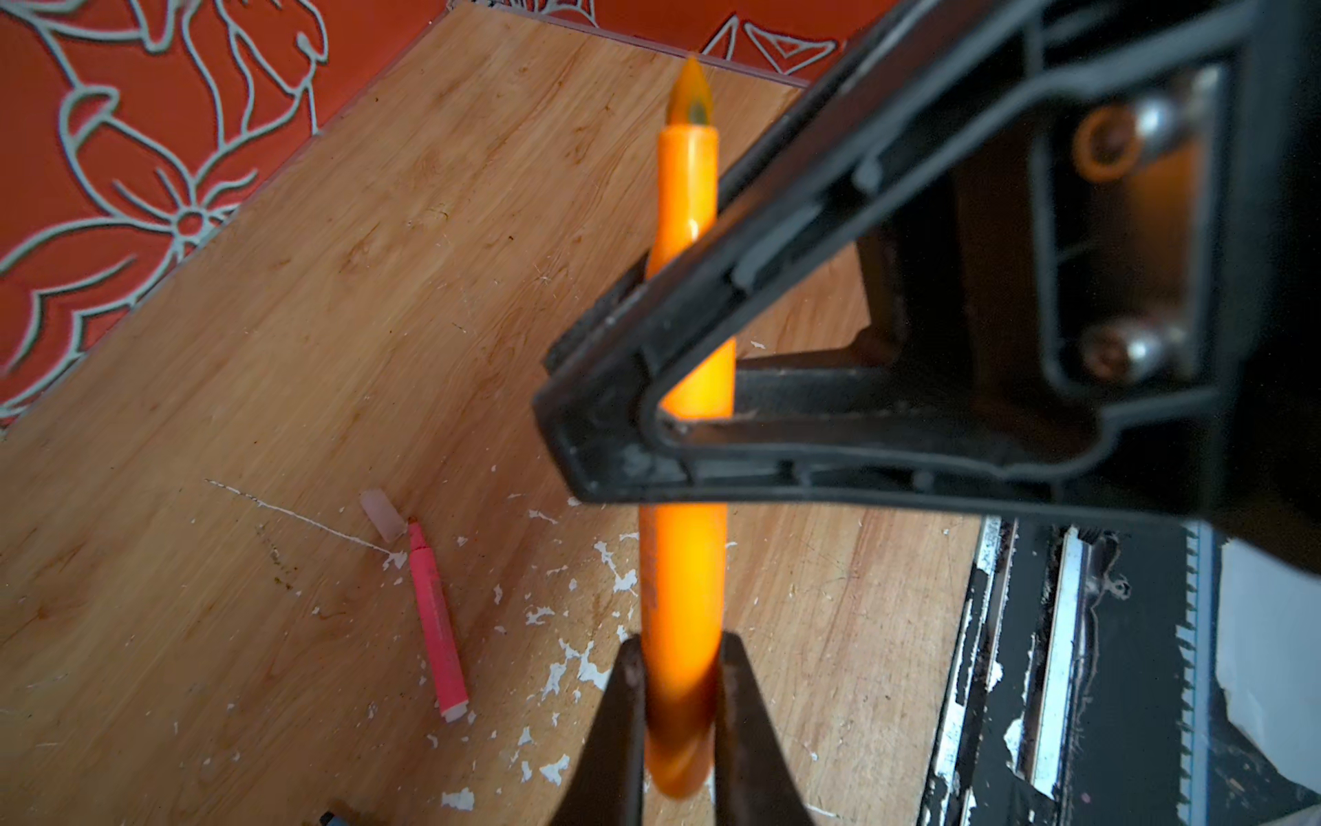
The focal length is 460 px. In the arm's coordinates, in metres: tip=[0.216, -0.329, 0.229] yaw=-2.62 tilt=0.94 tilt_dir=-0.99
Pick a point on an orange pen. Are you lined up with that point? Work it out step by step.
Orange pen: pixel (681, 531)
Going straight down, the gripper lands at: (667, 665)
Gap right in the picture ≈ 0.005 m
Gap up in the picture ≈ 0.018 m
Picture right, in the arm's axes = (cos(yaw), sin(yaw)) = (cos(-2.62), sin(-2.62)) = (-0.867, -0.498)
Picture up, in the arm's axes = (-sin(yaw), cos(yaw)) = (0.498, -0.867)
Move = gap right × picture right + gap up × picture up = 0.005 × (-0.867, -0.498) + 0.018 × (0.498, -0.867) = (0.005, -0.018) m
Target = tip + move = (0.216, -0.329) + (0.005, -0.018) = (0.221, -0.347) m
Distance to move = √(0.005² + (-0.018)²) = 0.019 m
Lined up (within 0.02 m)? 0.019 < 0.02, so yes
